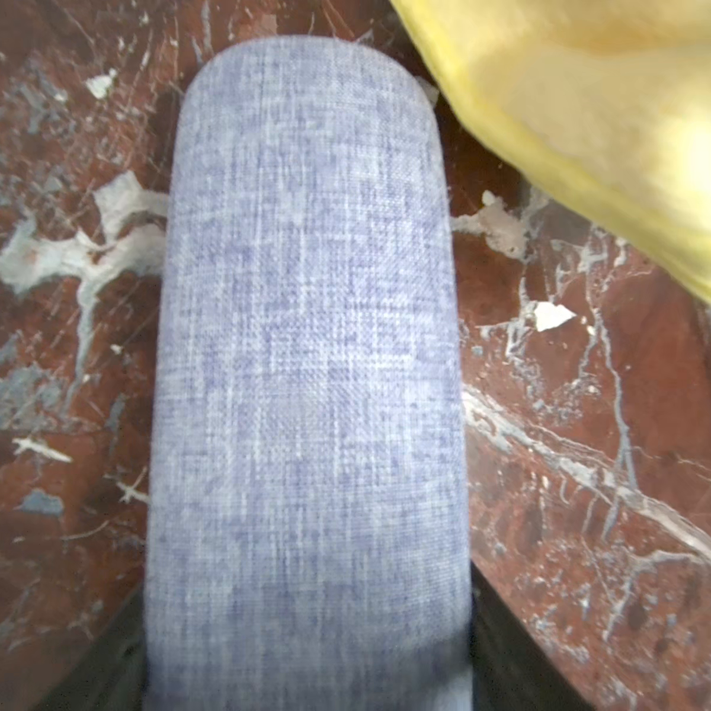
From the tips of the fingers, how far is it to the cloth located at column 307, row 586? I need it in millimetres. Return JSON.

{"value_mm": 33}

